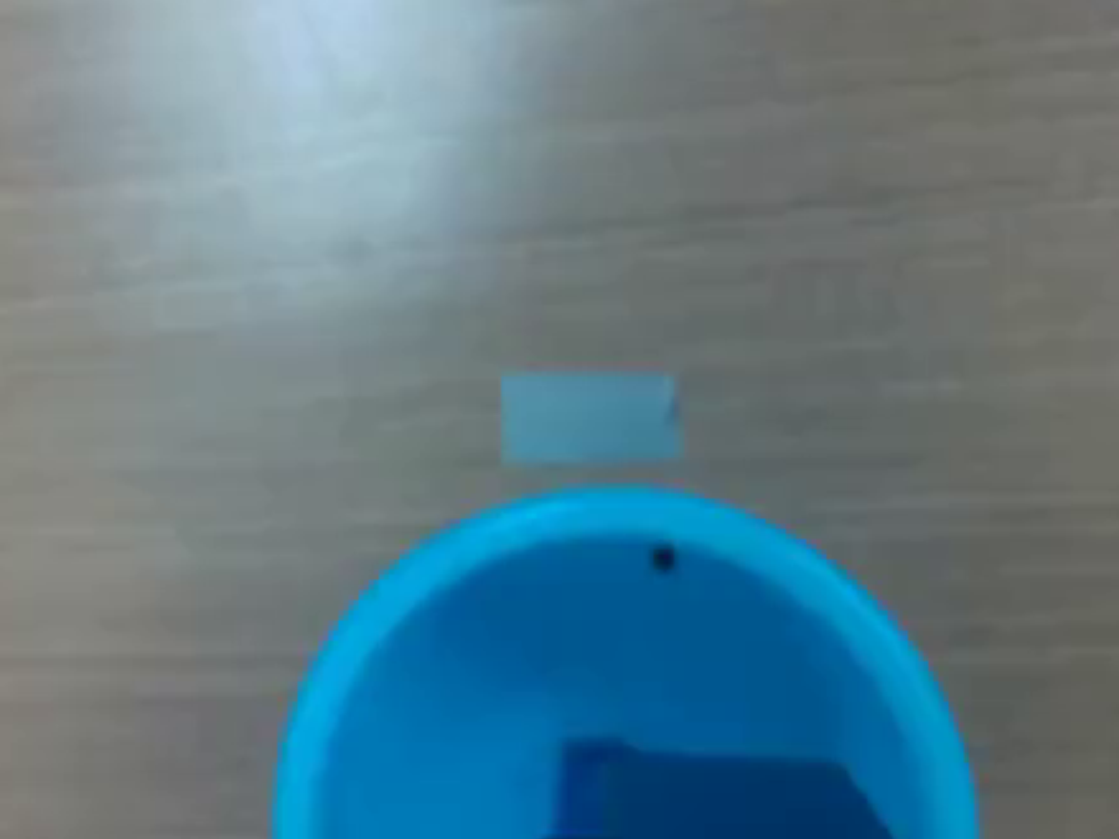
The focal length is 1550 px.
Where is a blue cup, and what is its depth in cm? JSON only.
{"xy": [649, 619], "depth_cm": 28.9}
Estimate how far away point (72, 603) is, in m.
0.309
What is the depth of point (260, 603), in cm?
30.5
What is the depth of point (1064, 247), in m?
0.288
